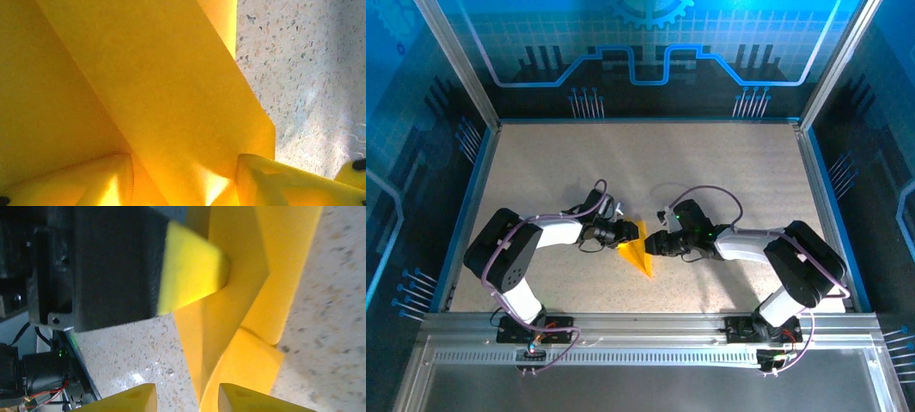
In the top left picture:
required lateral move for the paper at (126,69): Left.
